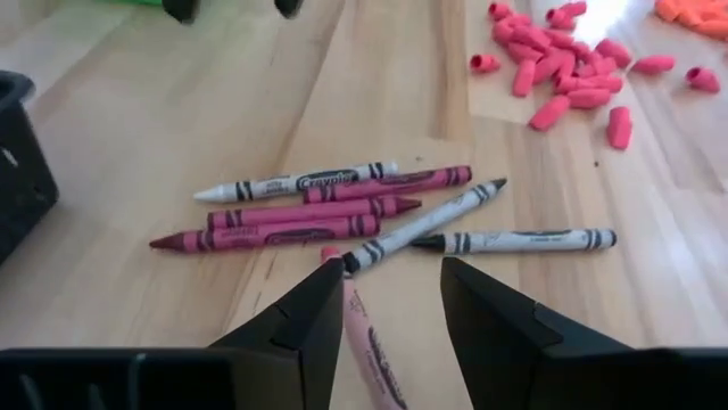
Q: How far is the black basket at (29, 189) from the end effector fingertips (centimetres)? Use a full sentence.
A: From the end effector fingertips to the black basket it is 13.9 cm.
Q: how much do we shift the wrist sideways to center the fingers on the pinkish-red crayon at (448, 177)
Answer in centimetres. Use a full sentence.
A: Compared with the fingertips, the pinkish-red crayon at (448, 177) sits off to the side by 3.1 cm right.
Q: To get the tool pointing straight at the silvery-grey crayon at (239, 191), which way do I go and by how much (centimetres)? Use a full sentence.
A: To line the gripper up with the silvery-grey crayon at (239, 191), it should move 6.4 cm left and 0.6 cm up.
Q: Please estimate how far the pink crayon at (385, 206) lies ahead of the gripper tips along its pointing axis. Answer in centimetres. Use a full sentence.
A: Projected onto the approach axis, the distance from the fingertips to the pink crayon at (385, 206) comes to 5.6 cm.
